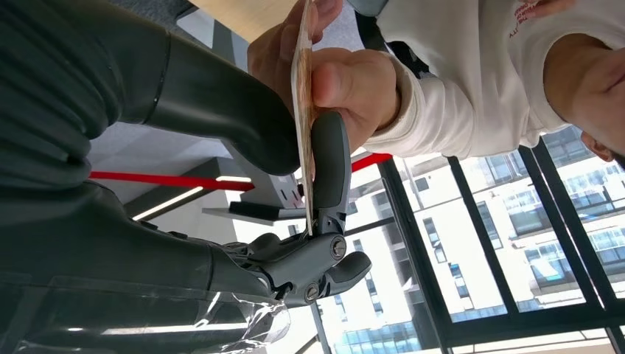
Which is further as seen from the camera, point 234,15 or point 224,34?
point 224,34

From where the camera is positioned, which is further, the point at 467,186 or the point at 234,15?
the point at 467,186

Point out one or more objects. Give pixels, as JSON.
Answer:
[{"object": "card", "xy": [303, 96]}]

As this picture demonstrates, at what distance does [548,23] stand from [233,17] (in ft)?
1.869

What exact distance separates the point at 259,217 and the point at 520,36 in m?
0.842

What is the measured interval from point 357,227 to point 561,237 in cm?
188.8

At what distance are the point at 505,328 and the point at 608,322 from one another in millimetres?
677

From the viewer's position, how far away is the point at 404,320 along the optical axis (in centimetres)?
339.2

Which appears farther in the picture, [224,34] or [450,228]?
[450,228]

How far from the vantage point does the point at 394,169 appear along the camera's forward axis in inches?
126.52

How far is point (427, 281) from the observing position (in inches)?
117.60

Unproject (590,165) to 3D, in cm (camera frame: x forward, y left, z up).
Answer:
(258.0, -229.4, 12.9)

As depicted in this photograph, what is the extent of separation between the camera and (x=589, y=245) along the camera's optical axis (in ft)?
7.991

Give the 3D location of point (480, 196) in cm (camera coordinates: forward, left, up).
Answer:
(293.5, -156.8, -14.2)

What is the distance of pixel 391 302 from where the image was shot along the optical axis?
346.5 centimetres

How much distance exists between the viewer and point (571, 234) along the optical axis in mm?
2502

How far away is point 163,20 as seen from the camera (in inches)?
55.43

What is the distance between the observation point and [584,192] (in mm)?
2589
